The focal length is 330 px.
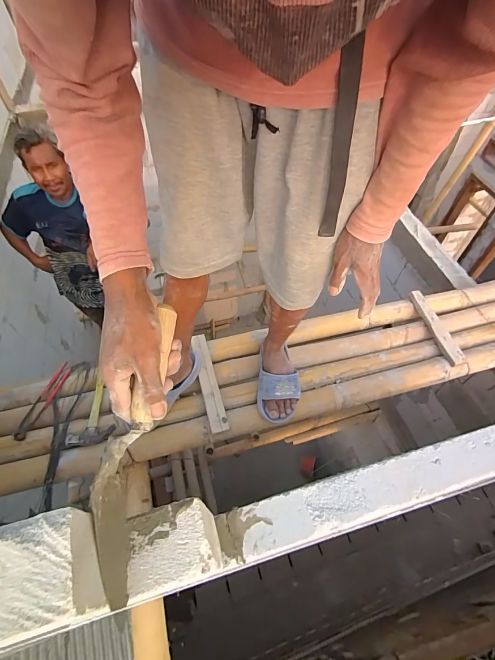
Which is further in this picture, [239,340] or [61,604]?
[239,340]

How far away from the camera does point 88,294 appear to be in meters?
1.733

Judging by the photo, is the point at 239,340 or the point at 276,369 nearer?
the point at 276,369

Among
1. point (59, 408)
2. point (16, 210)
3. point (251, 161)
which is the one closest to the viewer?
point (251, 161)

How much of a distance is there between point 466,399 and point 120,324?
1553 mm

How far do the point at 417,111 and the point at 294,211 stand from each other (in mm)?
186

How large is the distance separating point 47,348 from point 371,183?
2110 millimetres

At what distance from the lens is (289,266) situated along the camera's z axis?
547 millimetres

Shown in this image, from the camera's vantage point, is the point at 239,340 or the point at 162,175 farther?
the point at 239,340

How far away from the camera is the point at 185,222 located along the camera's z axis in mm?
533

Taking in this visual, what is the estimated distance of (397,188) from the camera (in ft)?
1.374

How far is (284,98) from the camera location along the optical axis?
0.373 meters

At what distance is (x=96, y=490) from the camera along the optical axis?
30.4 cm

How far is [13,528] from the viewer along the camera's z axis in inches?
10.11

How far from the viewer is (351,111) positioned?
378 mm

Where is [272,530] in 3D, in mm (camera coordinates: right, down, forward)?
(40, 323, 532)

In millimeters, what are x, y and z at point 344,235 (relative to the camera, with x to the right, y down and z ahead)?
(146, -144, 499)

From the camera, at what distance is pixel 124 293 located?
12.78 inches

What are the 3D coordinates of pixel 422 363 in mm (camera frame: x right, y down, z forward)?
(525, 101, 991)

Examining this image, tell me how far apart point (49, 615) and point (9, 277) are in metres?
1.928

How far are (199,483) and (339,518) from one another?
163.5 cm

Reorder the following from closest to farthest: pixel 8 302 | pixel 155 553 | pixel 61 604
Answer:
pixel 61 604 < pixel 155 553 < pixel 8 302

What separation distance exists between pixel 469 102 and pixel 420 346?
2.682ft
